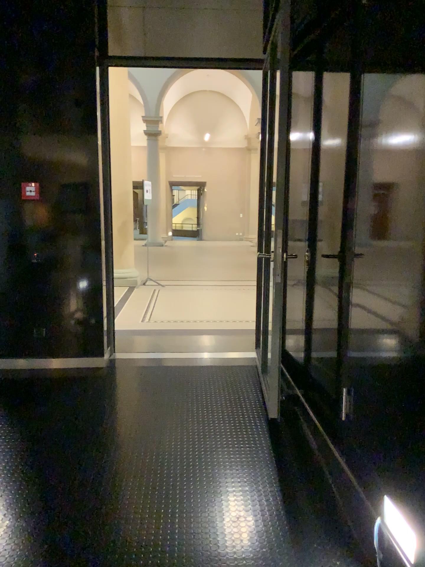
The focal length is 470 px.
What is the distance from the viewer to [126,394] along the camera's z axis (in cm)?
349

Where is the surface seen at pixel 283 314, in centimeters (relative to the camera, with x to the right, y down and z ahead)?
(45, 23, 295)

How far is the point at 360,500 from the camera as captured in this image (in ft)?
6.75

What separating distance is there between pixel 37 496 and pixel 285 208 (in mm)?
2071

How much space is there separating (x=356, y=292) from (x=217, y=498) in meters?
1.22

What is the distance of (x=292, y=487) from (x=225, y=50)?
3.45 m

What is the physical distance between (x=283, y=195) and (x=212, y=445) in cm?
155

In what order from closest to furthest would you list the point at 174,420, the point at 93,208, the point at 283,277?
1. the point at 283,277
2. the point at 174,420
3. the point at 93,208

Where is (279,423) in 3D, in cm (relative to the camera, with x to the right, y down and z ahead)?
(44, 95, 307)

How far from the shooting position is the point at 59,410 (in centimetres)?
316

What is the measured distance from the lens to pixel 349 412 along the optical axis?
2.25 meters

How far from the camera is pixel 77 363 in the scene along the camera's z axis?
13.0ft

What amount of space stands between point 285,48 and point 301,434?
7.50ft

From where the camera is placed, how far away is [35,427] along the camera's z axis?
9.62ft

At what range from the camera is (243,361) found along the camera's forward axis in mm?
4270

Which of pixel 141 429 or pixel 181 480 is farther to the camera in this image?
pixel 141 429

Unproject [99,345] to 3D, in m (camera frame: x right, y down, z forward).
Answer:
(-0.95, 0.58, 4.00)

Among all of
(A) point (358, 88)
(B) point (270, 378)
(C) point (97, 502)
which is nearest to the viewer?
(A) point (358, 88)

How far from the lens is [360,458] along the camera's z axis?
210 centimetres

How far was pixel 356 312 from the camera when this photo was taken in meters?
2.24

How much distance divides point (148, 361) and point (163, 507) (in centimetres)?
205

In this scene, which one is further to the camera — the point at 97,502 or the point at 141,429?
the point at 141,429

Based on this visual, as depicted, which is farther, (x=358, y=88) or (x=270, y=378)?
(x=270, y=378)
